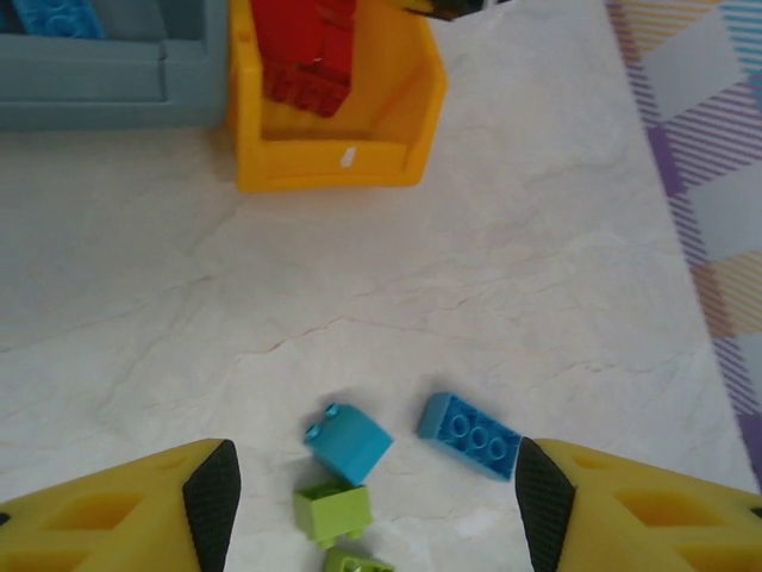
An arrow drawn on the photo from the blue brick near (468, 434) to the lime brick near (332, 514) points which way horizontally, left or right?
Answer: left
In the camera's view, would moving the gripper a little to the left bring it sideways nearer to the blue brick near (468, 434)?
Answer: no
